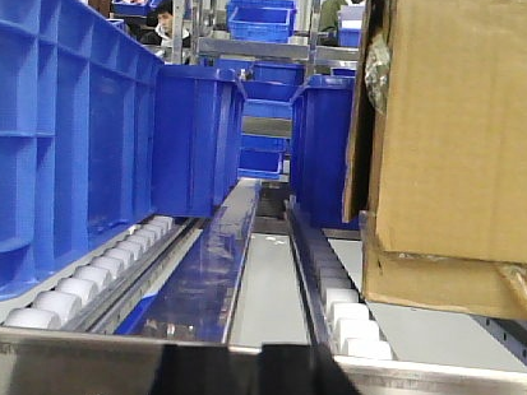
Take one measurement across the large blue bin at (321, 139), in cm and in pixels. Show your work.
True size ≈ 17.8 cm
Endpoints: (320, 75), (324, 227)
Size in the image = √((324 − 320)² + (227 − 75)²) = 152 px
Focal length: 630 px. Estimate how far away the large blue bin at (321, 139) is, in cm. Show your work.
Distance from the camera = focal length × true size / size in the image = 630 × 17.8 / 152 = 73.8 cm
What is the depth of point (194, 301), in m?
0.311
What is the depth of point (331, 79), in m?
0.744
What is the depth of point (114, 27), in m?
0.455
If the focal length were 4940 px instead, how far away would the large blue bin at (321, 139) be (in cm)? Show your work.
Distance from the camera = focal length × true size / size in the image = 4940 × 17.8 / 152 = 578.5 cm
